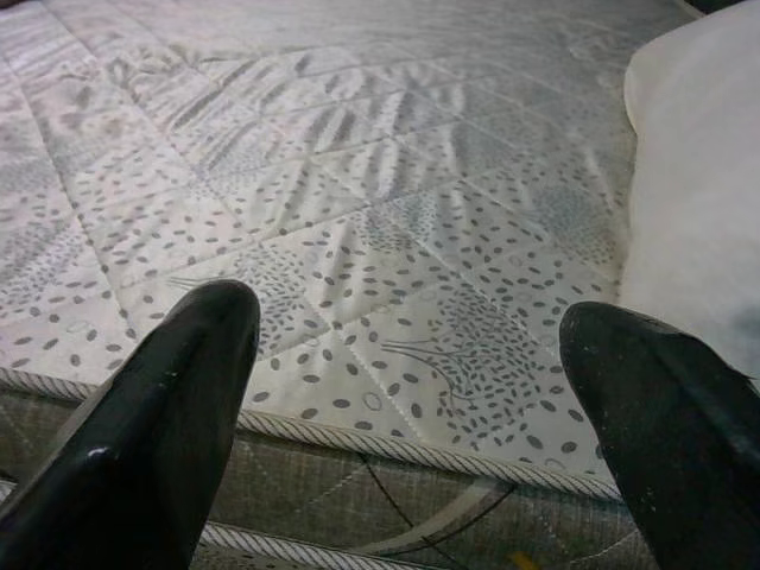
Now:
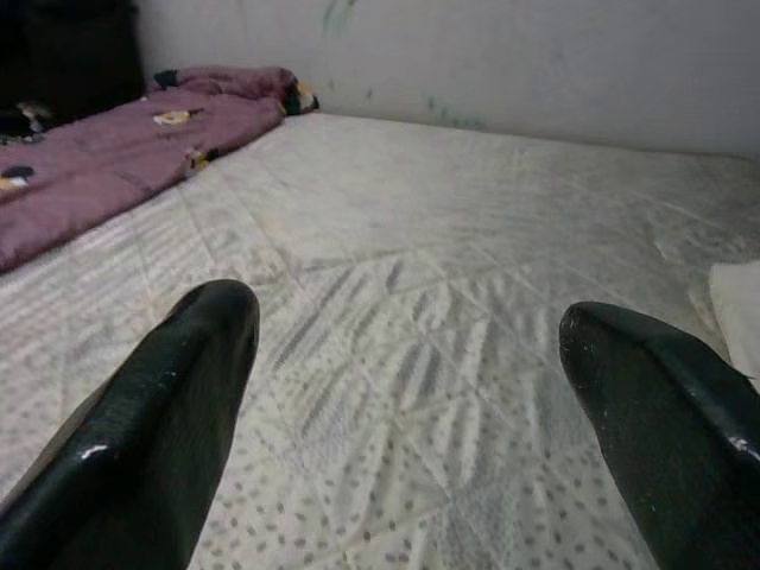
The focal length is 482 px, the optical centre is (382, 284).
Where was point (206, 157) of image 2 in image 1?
out of view
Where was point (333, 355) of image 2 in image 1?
[239, 116]
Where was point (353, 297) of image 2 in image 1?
[259, 79]
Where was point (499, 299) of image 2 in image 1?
[414, 79]
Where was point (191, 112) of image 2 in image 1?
out of view
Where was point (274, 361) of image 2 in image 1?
[173, 123]
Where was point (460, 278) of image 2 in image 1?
[373, 65]
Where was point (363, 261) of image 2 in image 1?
[270, 55]
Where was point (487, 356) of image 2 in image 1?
[403, 116]
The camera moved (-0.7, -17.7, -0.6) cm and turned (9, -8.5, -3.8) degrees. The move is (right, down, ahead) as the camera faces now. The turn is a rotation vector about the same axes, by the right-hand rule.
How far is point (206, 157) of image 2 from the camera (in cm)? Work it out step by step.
In image 1: out of view, so can't triangulate
Estimated depth ≈ 104.6 cm
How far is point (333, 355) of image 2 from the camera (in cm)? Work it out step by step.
In image 1: (239, 116)
Lens distortion: small
Without the rotation = (239, 116) rotated by (-9, 8.5, 3.8) degrees = (326, 195)
Shift in y = 195 - 355 = -160 px
Pixels from centre = 195 - 284 = -89 px
Depth = (focal length × move down - pixels from centre × move ahead) / shift = (482 × (-17.7) - (-89) × (-0.6)) / (-160) = (-8531.4 - 53.4) / (-160) = -8584.8 / (-160) = 53.7 cm
